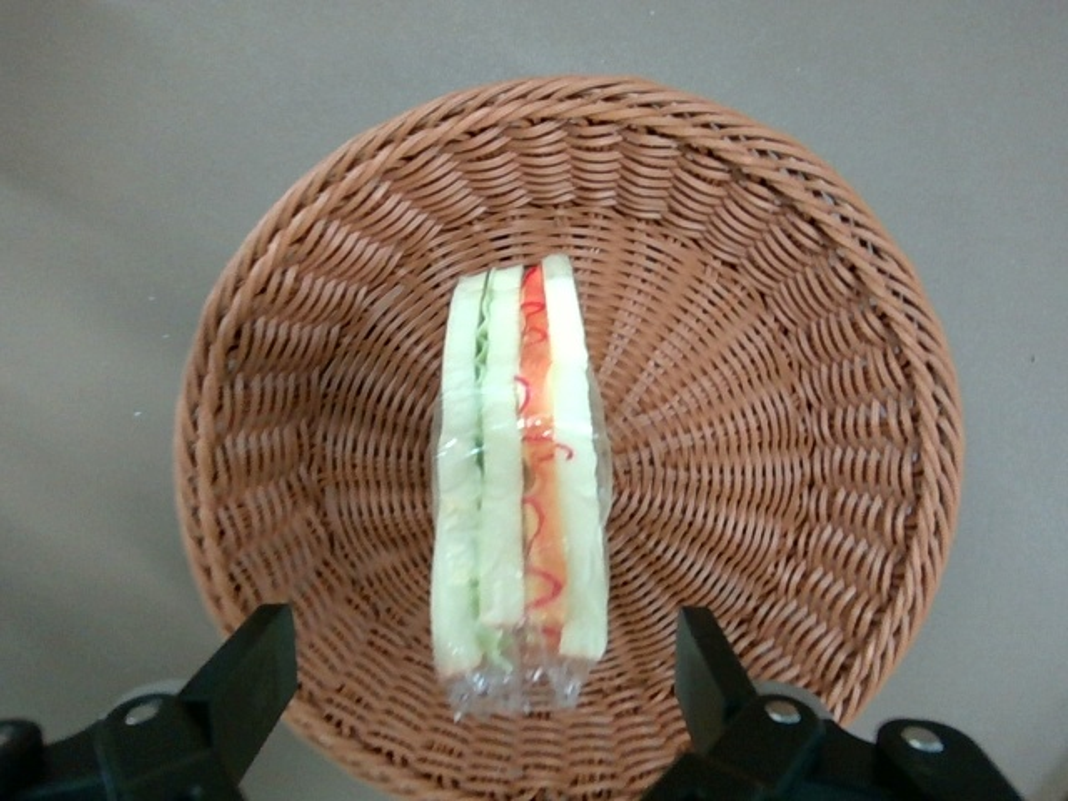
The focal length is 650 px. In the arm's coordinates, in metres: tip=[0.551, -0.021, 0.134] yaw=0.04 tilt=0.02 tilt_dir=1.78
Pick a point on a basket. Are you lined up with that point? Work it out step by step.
Basket: pixel (770, 354)
Going straight down, the gripper lands at: (492, 604)
Gap right in the picture: about 0.110 m
Gap up in the picture: about 0.058 m
Picture right, in the arm's axes = (cos(yaw), sin(yaw)) = (cos(0.04), sin(0.04)) = (0.999, 0.040)
Picture up, in the arm's axes = (-sin(yaw), cos(yaw)) = (-0.040, 0.999)
Move = gap right * picture right + gap up * picture up = 0.110 * (0.999, 0.040) + 0.058 * (-0.040, 0.999) = (0.108, 0.062) m
Target = tip + move = (0.551, -0.021) + (0.108, 0.062) = (0.659, 0.041) m
Distance to move = sqrt(0.108^2 + 0.062^2) = 0.125 m
Lined up (within 0.02 m)? 0.125 >= 0.02, so no
